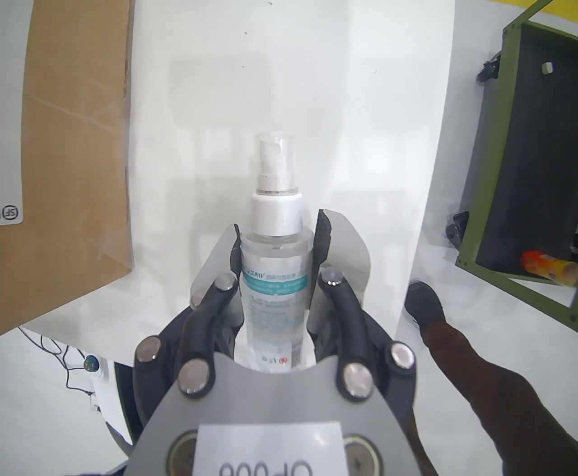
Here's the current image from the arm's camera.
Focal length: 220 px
In this picture, how far from the camera is the spray at (275, 289)? Report lengths in centimeters. Answer: Looks like 10.7 centimetres.
Determine the additional camera distance of the surface at (107, 418) over the surface at (90, 342). Report lengths in centimeters. Answer: I'd say 39.5 centimetres.
From the camera's point of view, is the surface at (235, 122) or the surface at (43, 203) farther away? Answer: The surface at (235, 122) is the farther one.
Which is the closer of the two, the surface at (430, 267) or the surface at (109, 210)? Answer: That's the surface at (109, 210).
Range to the surface at (123, 320)? Report lengths in centimeters. Answer: 19.1 centimetres, roughly.
Judging from the image, how far is the spray at (275, 289) from the surface at (109, 210)? Report lengths in centimeters. Answer: ~11.7 centimetres
Calculate the distance from the surface at (430, 267) to the surface at (123, 320). Report lengths in centimeters. Answer: roughly 82.3 centimetres
